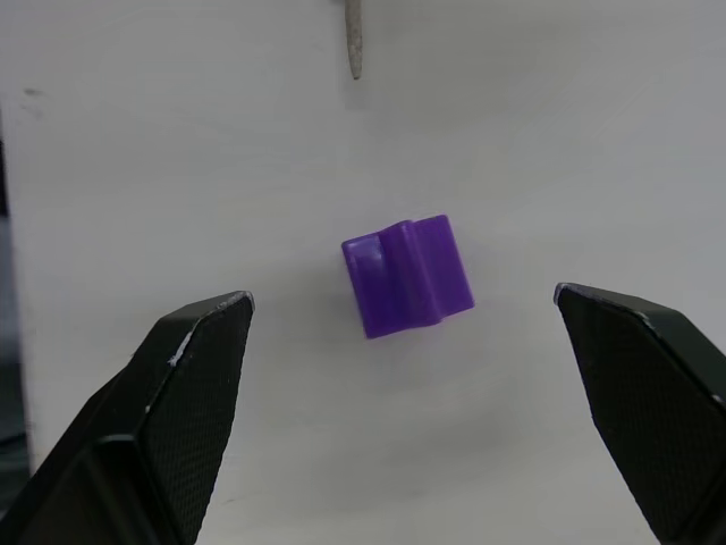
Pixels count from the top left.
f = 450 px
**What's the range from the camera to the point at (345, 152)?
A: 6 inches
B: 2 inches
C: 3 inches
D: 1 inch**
A

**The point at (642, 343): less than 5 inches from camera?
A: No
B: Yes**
B

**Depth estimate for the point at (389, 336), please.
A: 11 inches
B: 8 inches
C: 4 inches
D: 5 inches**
D

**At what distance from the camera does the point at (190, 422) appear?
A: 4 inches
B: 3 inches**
B

